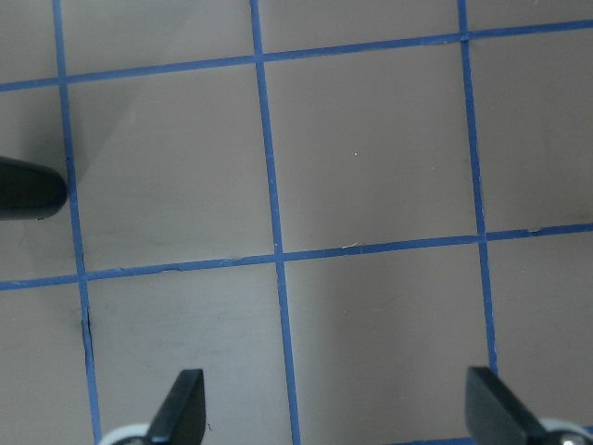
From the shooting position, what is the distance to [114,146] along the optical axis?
514mm

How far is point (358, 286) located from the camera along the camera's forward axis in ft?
1.661

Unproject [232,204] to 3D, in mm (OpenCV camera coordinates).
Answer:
(-81, -21, 510)

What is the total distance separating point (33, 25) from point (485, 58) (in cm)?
54.1

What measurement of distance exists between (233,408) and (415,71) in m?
0.453

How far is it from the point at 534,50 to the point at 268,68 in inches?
12.28

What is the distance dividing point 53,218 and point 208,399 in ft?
0.939

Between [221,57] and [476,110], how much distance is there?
307mm

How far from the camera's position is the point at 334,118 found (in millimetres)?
506

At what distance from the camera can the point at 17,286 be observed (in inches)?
20.38

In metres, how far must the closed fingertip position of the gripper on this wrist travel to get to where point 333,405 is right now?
0.383

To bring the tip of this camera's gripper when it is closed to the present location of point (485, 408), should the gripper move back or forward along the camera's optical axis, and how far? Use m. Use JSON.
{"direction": "back", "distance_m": 0.030}

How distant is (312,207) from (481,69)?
25.4cm

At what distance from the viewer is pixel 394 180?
504 millimetres

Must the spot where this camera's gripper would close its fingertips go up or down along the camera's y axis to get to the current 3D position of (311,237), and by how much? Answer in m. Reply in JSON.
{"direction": "up", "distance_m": 0.039}

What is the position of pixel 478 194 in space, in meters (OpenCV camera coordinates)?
(0.208, -0.032, 0.502)

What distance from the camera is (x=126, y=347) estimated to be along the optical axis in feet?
1.688

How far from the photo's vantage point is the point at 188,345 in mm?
513

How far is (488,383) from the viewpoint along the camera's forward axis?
0.131 m

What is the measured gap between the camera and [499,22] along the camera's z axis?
50.0 centimetres

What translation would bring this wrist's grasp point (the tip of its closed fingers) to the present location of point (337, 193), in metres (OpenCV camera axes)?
(0.032, -0.092, 0.346)

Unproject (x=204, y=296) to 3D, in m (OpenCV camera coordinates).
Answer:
(-0.115, 0.089, 0.512)
